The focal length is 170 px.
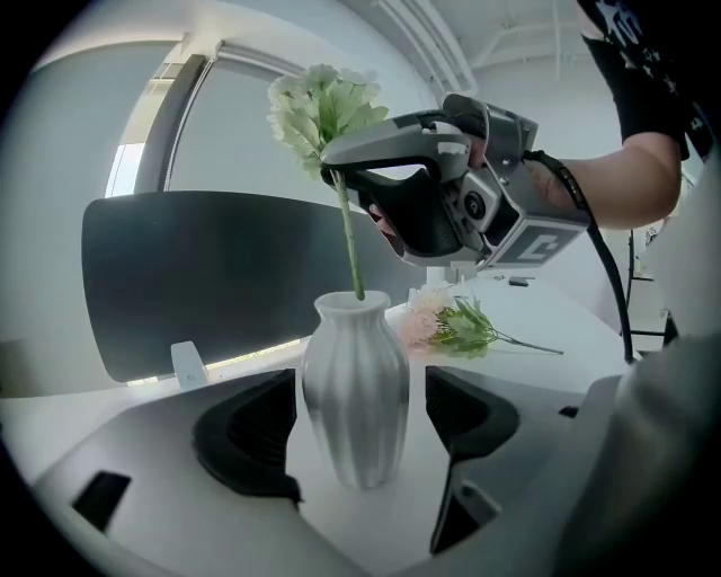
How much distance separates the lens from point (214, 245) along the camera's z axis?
0.577 feet

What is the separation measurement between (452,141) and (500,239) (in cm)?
8.5

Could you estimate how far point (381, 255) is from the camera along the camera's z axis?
0.406 m

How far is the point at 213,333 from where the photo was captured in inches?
7.17

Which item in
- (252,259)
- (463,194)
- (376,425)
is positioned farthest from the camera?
(252,259)

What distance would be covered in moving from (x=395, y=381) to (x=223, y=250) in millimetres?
243

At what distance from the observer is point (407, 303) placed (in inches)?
20.27

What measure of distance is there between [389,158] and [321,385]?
0.155m

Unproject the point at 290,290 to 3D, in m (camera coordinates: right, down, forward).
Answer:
(-0.110, 0.003, 0.257)

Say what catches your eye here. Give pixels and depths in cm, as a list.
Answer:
- white ribbed ceramic vase (355, 383): 6.4 cm

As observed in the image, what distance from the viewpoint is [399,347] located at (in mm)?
61

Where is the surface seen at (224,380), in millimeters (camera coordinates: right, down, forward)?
(-186, 128, 181)

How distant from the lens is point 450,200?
11.8 cm

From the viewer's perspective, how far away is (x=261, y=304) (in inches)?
8.97

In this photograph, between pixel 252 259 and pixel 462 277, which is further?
pixel 462 277

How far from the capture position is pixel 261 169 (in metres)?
0.401

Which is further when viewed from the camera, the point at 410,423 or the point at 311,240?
the point at 311,240

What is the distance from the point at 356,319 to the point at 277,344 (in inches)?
9.19
